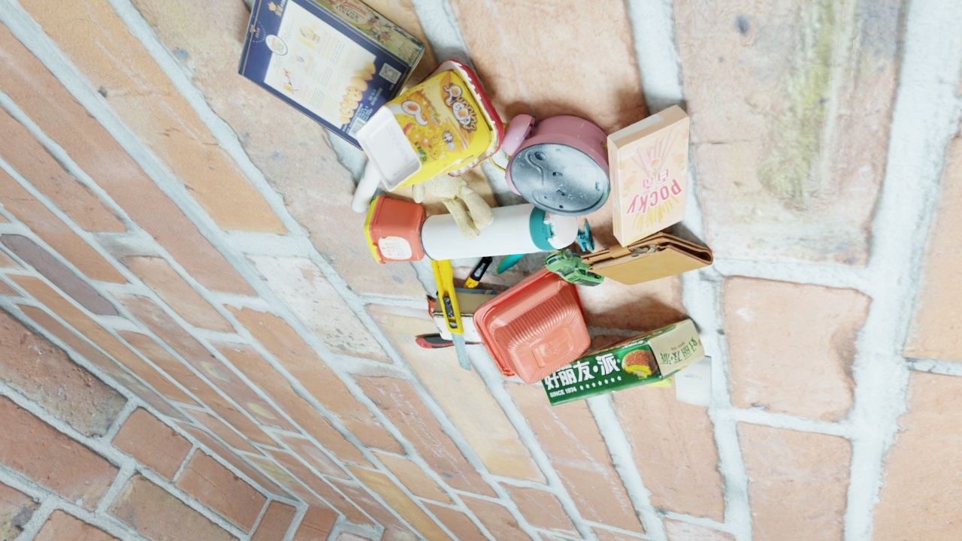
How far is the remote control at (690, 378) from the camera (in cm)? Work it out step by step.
Edge pixels: (704, 356), (704, 405)
Actual span across the view ≈ 8.0 cm
Span in the image = 405 - 356 = 49 px
Focal length ≈ 690 px
Distance from the camera = focal length * actual span / span in the image = 690 * 8.0 / 49 = 112.7 cm
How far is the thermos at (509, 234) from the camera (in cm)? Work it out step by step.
Edge pixels: (421, 240), (577, 222)
Actual span across the view ≈ 21.3 cm
Span in the image = sqrt((577 - 421)^2 + (240 - 222)^2) = 157 px
Distance from the camera = focal length * actual span / span in the image = 690 * 21.3 / 157 = 93.6 cm
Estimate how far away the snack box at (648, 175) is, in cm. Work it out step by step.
Edge pixels: (676, 105), (621, 245)
Actual span across the view ≈ 16.5 cm
Span in the image = sqrt((676 - 621)^2 + (245 - 105)^2) = 150 px
Distance from the camera = focal length * actual span / span in the image = 690 * 16.5 / 150 = 75.9 cm
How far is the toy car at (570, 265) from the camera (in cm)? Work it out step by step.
Edge pixels: (550, 253), (599, 284)
Actual span across the view ≈ 8.0 cm
Span in the image = sqrt((599 - 550)^2 + (284 - 253)^2) = 58 px
Distance from the camera = focal length * actual span / span in the image = 690 * 8.0 / 58 = 95.2 cm
